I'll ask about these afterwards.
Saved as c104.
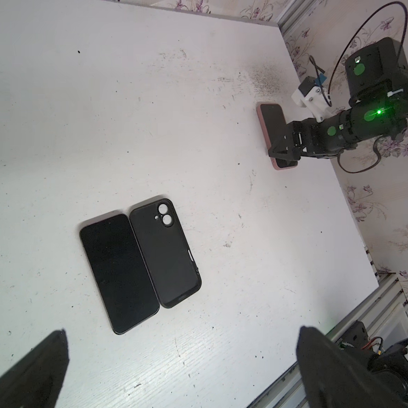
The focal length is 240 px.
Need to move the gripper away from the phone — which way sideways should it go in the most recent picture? Right
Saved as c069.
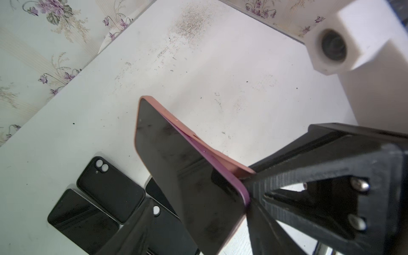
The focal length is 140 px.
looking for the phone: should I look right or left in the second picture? Left
